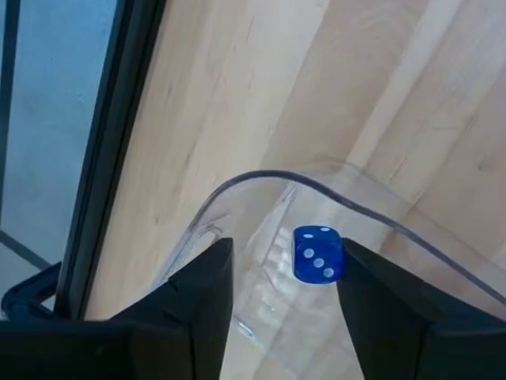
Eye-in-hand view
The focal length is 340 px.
the small blue die left/right of gripper: right
